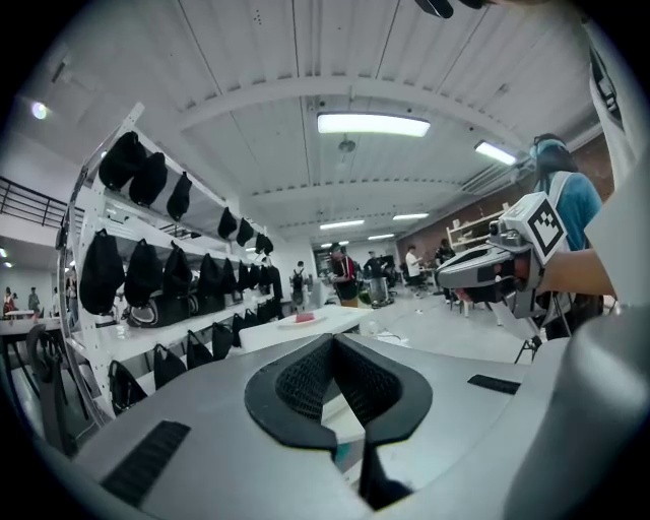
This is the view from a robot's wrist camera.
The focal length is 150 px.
(1) How far away does point (451, 197) sit from the point where this was shot? A rough figure will do.
Solution: approximately 3.7 metres
(2) I need to know which of point (388, 312) and point (397, 167) is farther from the camera.
Solution: point (388, 312)
(3) Please estimate how far point (451, 197) lies from point (397, 167). A rough figure will do.
Solution: approximately 2.6 metres
(4) How far does point (225, 195) sit from point (307, 167)? A rough figure will do.
Solution: approximately 1.5 metres
